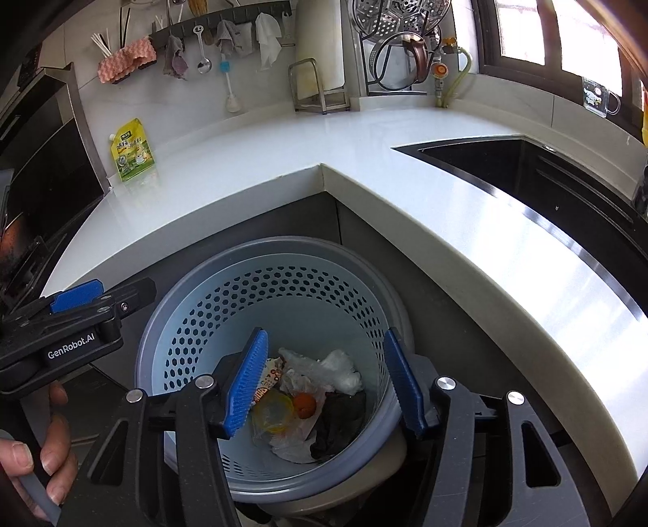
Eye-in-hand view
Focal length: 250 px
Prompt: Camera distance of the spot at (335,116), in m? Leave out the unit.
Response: 0.502

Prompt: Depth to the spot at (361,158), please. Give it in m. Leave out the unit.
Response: 0.261

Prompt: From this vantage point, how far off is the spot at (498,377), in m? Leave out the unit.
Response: 0.140

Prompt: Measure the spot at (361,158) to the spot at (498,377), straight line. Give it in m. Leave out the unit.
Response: 0.257

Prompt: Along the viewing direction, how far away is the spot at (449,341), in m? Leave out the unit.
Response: 0.189

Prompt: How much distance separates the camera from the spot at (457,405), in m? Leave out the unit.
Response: 0.062

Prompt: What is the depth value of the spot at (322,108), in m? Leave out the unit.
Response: 0.540

